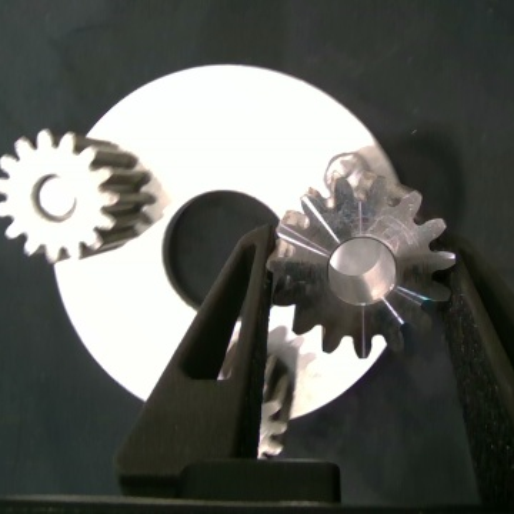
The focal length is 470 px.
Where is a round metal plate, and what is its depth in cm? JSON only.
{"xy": [226, 127], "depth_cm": 16.6}
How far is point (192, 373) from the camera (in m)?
0.08
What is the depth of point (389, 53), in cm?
16.8
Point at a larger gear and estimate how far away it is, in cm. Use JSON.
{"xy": [376, 277], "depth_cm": 10.4}
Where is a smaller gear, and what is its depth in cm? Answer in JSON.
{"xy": [72, 186], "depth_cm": 14.8}
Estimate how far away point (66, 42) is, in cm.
17.4
